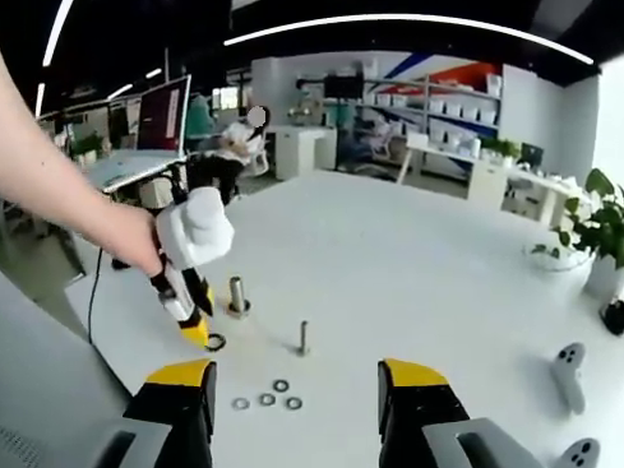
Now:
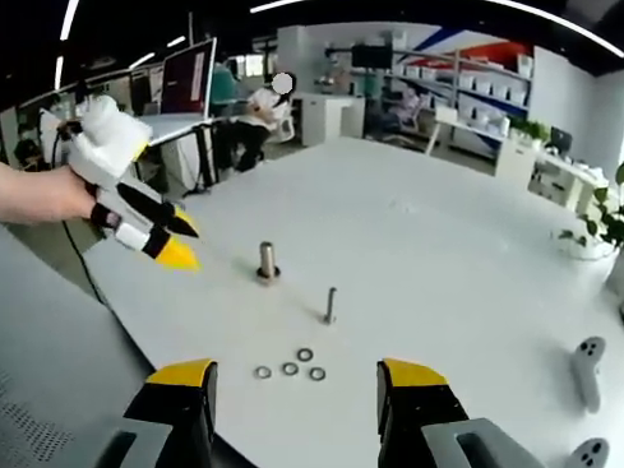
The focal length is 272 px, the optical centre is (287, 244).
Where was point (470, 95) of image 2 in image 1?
[441, 118]
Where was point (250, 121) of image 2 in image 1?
[225, 156]
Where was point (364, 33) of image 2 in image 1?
[335, 64]
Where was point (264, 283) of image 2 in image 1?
[236, 317]
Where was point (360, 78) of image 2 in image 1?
[332, 108]
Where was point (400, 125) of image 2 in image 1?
[372, 154]
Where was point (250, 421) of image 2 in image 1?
[231, 449]
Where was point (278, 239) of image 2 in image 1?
[248, 273]
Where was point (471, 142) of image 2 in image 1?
[443, 165]
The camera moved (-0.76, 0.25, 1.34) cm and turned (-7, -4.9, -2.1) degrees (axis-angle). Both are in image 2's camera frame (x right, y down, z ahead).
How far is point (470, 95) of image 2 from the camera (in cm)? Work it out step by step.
In image 1: (441, 118)
Lens distortion: too large to triangulate
Depth by eye ~ 357.9 cm
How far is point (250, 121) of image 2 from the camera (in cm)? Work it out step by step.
In image 1: (225, 156)
Lens distortion: too large to triangulate
Depth by eye ~ 247.5 cm
